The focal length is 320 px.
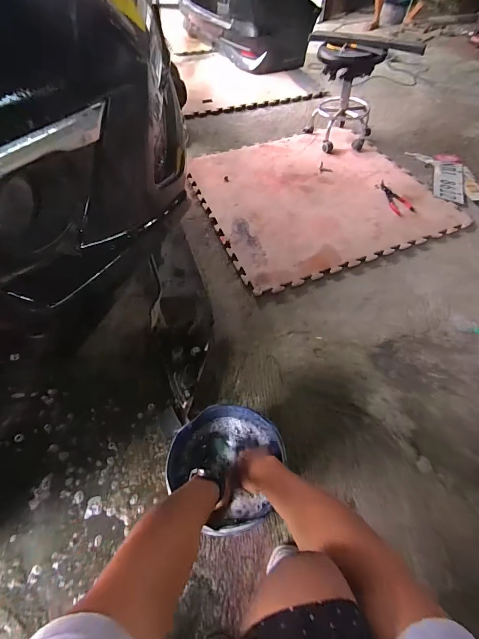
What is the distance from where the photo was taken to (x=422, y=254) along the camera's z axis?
1.24m

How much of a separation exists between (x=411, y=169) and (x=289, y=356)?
4.345 ft

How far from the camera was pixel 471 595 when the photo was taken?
0.73 meters

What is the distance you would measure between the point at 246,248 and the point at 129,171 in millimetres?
669

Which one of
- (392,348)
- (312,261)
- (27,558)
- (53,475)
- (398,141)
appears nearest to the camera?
(27,558)

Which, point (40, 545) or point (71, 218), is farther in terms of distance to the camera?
point (40, 545)

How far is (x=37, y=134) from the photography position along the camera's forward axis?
322 mm

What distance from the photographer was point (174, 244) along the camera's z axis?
120.2cm

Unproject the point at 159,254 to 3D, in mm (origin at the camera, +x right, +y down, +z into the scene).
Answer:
(-299, -256, 1197)

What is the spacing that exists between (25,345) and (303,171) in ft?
4.76

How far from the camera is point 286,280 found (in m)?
1.16

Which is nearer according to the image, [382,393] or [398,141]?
[382,393]

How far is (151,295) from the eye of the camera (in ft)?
3.80

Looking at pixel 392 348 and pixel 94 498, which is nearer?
pixel 94 498

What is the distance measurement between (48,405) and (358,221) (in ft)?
4.40

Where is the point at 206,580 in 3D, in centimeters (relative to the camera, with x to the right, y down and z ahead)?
(-6.8, 55.1, 74.4)

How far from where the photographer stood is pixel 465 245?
129.3 cm

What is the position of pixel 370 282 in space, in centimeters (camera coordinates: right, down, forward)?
(49.9, -14.9, 118.3)

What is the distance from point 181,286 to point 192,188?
0.64 m

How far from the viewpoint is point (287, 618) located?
29.8cm

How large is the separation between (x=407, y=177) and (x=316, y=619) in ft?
5.59

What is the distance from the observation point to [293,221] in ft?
4.44

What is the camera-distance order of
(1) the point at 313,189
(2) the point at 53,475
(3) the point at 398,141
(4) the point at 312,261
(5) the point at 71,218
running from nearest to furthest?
(5) the point at 71,218 < (2) the point at 53,475 < (4) the point at 312,261 < (1) the point at 313,189 < (3) the point at 398,141
